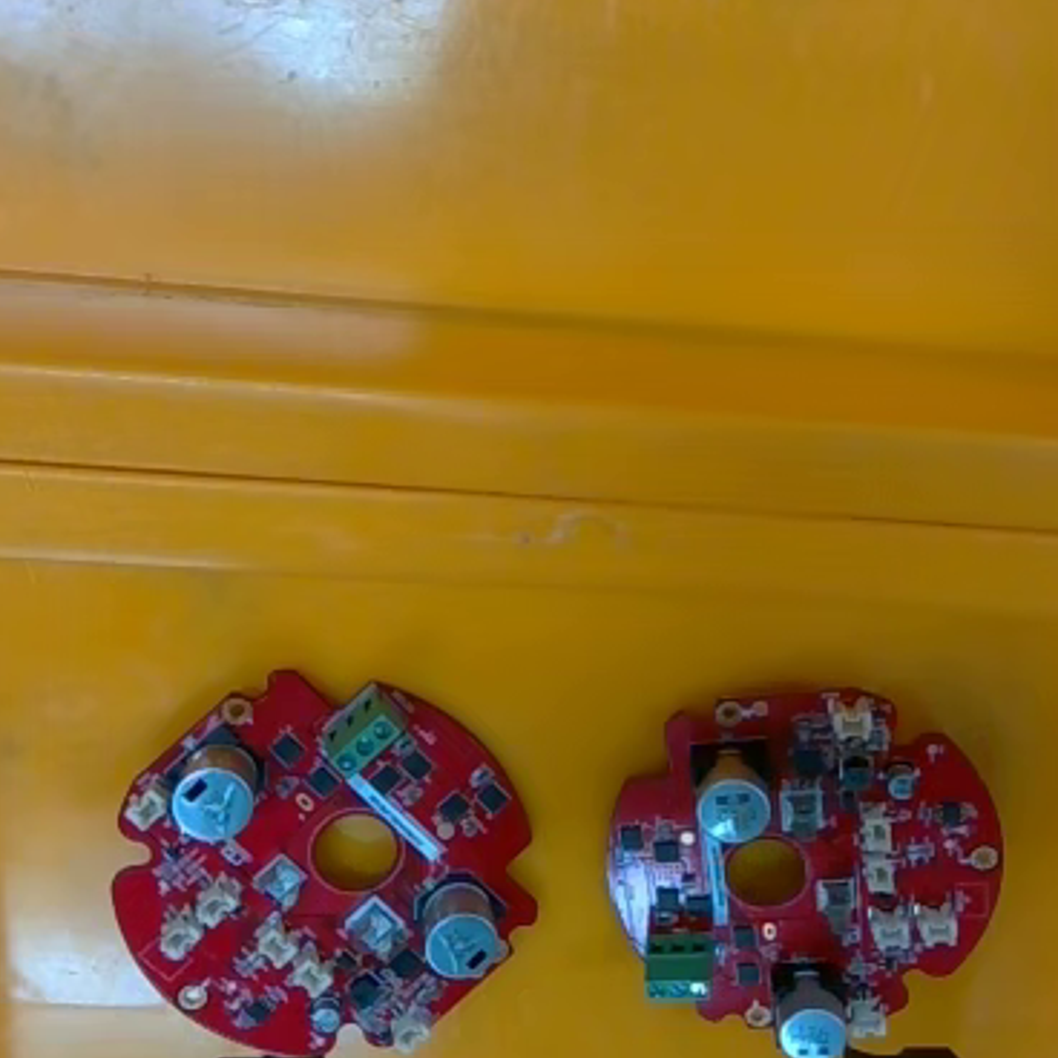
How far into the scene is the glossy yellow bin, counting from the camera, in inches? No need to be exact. 9
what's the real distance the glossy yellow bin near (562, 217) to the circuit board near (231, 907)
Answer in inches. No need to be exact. 7
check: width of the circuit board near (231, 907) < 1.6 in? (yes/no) no
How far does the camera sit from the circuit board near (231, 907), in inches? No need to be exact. 10
